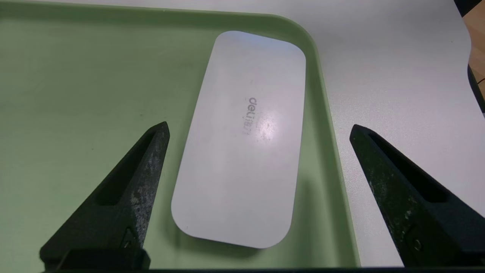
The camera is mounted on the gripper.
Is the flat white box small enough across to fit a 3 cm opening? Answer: No
